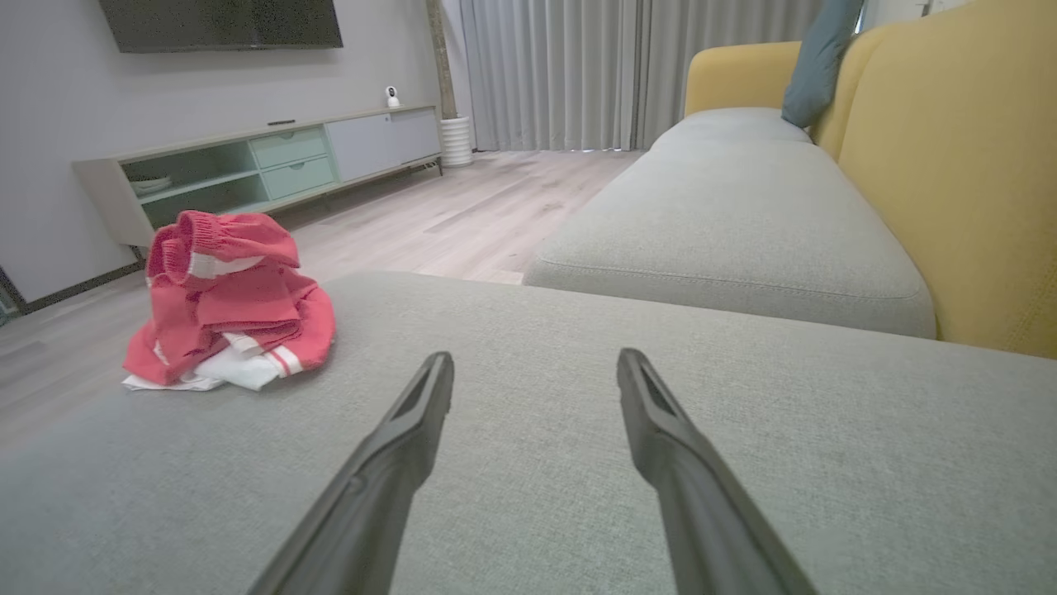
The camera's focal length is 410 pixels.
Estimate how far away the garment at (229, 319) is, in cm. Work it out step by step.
Real size ≈ 15.2 cm
Endpoints: (228, 381), (231, 215)
Apparent size = √((231 − 228)² + (381 − 215)²) = 166 px
Depth = focal length × real size ÷ apparent size = 410 × 15.2 ÷ 166 = 37.5 cm
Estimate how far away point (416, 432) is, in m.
0.083
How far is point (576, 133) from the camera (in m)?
3.695
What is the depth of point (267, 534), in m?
0.229
